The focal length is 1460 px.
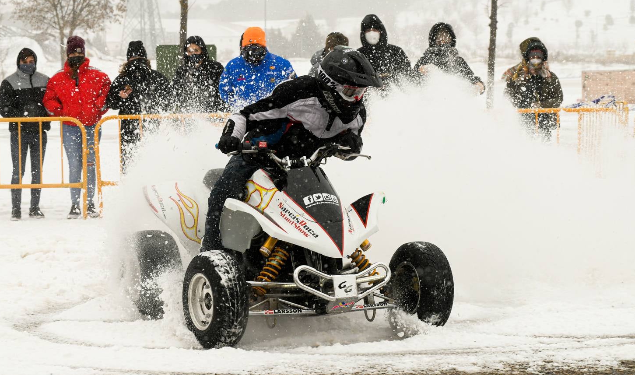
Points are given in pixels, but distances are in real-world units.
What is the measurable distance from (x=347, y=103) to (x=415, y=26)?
29142mm

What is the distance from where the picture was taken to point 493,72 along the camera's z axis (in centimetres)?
3602

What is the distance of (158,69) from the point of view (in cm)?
3450

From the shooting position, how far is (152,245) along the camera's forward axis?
453 inches

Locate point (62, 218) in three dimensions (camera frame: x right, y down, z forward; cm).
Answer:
(-348, 42, 1994)

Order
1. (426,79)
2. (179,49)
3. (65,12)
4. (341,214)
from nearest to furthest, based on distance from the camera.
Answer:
(341,214), (426,79), (179,49), (65,12)

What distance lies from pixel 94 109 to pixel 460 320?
34.6 ft

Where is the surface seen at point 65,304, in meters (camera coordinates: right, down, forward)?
(-2.07, 0.96, 12.00)

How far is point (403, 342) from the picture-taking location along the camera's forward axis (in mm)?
9242

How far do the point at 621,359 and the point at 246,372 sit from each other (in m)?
2.09

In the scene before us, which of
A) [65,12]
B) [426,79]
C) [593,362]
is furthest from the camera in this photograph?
[65,12]

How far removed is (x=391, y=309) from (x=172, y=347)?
1.60m

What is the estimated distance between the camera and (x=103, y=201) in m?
20.6

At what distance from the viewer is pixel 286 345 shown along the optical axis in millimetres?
9447

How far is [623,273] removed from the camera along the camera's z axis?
13121mm

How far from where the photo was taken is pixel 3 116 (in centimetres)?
2044

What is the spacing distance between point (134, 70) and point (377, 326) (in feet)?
33.2

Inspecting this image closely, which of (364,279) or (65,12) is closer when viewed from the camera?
(364,279)

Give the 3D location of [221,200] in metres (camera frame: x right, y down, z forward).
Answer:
(-0.68, 0.09, 10.27)

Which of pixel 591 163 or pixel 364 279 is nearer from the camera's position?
pixel 364 279

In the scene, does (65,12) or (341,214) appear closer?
(341,214)

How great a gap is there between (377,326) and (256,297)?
1296 millimetres

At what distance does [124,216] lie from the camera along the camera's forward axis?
42.6 ft
